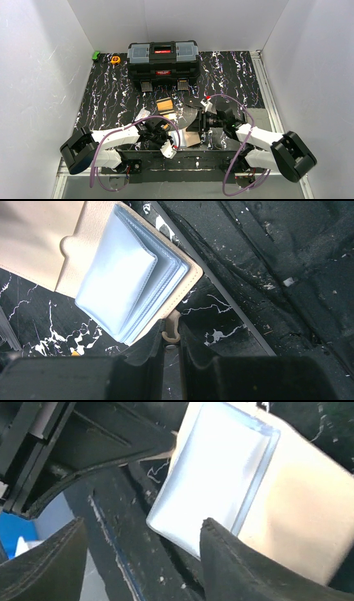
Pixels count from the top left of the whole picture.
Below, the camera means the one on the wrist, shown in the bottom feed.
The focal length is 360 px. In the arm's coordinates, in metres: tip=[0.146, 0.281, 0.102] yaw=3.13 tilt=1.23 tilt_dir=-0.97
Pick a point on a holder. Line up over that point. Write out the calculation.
Holder: at (274, 498)
Going straight down, the gripper lands at: (266, 512)
Offset right in the image ≈ 0.005 m
Offset up in the image ≈ 0.008 m
Image right, in the arm's axes = (cos(yaw), sin(yaw)) = (cos(3.13), sin(3.13)) = (-1.000, 0.012)
Image up, in the arm's axes = (-sin(yaw), cos(yaw)) = (-0.012, -1.000)
Move = offset right * image right + offset up * image up = 0.005 * (-1.000, 0.012) + 0.008 * (-0.012, -1.000) = (-0.005, -0.008) m
New position = tip + move = (0.146, 0.281) + (-0.005, -0.008) = (0.141, 0.273) m
Distance to move = sqrt((-0.005)^2 + (-0.008)^2) = 0.009 m
Lined up before moving (within 0.02 m)? 0.009 < 0.02, so yes
